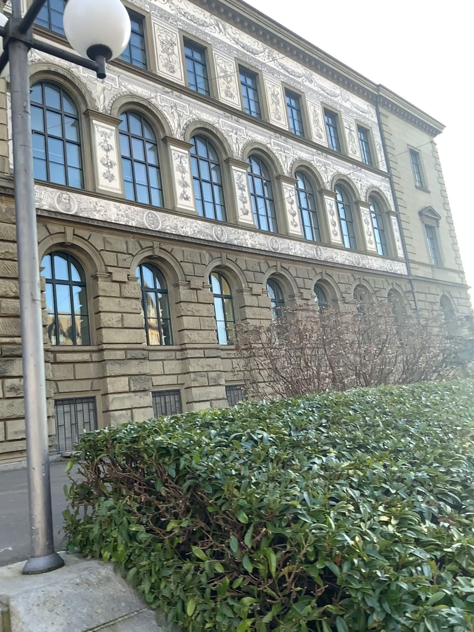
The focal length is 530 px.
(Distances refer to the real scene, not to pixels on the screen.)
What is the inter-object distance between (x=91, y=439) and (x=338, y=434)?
57.3 inches

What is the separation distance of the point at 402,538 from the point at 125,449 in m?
1.48

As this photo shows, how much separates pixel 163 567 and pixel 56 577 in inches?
23.1

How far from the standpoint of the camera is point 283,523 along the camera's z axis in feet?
6.84

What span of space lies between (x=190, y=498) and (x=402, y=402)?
173 cm

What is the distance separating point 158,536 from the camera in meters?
2.47

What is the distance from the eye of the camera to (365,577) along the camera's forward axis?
5.85 ft

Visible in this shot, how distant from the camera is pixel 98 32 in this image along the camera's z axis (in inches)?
147

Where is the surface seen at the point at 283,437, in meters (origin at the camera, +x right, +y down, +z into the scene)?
(0.24, 0.65, 2.66)

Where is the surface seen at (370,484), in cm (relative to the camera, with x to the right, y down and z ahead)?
(59, 77, 231)

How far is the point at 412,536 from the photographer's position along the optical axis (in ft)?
6.49

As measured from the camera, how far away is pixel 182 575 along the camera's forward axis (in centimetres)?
228

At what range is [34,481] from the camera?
2797 millimetres

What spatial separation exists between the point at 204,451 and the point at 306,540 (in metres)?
0.65

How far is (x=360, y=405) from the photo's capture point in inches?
132

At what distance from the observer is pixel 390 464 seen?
8.27 feet

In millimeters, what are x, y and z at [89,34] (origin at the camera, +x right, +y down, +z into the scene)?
(-1046, -1954, 3738)
